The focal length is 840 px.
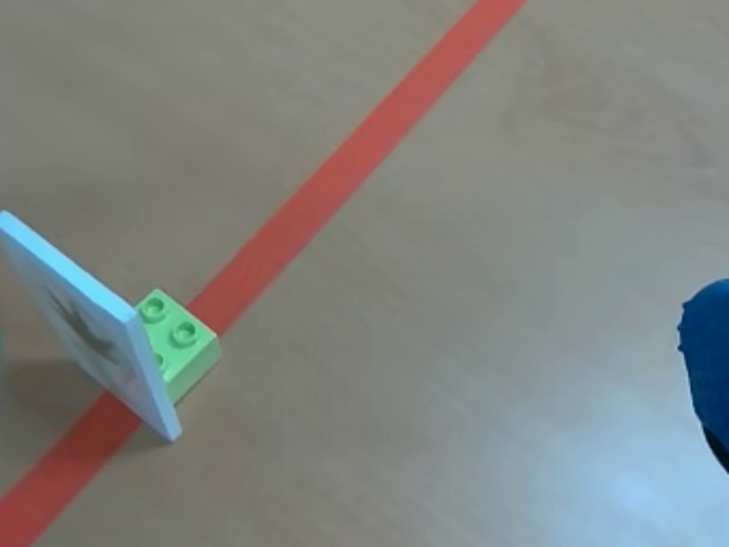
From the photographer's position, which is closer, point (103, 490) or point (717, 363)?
point (717, 363)

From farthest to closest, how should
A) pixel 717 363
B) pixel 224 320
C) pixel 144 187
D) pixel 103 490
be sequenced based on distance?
pixel 144 187, pixel 224 320, pixel 103 490, pixel 717 363

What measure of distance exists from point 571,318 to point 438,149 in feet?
0.329

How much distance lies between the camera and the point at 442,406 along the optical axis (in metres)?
0.329

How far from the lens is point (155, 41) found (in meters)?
0.416

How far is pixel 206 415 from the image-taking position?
32.8cm

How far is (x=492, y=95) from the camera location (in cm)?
40.0

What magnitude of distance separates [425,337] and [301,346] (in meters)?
0.050

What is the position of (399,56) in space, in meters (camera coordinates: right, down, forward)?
(0.018, -0.106, 0.412)

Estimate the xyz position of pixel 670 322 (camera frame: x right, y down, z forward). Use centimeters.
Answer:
(12.9, 2.1, 34.5)

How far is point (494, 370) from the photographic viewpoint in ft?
1.102

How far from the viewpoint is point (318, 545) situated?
30.5 centimetres

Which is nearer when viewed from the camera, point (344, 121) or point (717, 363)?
point (717, 363)

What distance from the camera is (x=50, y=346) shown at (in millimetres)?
341

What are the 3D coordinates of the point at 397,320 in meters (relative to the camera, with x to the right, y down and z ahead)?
(0.014, 0.019, 0.346)

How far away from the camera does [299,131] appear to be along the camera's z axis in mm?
391

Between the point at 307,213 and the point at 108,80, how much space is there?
0.121 m

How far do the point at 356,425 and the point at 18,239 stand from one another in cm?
14.0

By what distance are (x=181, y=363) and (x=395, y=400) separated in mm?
83

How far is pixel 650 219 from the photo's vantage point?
0.368 meters

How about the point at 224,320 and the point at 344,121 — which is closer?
the point at 224,320

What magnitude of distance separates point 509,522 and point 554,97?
0.666ft

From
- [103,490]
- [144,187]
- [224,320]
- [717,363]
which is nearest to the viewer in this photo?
[717,363]
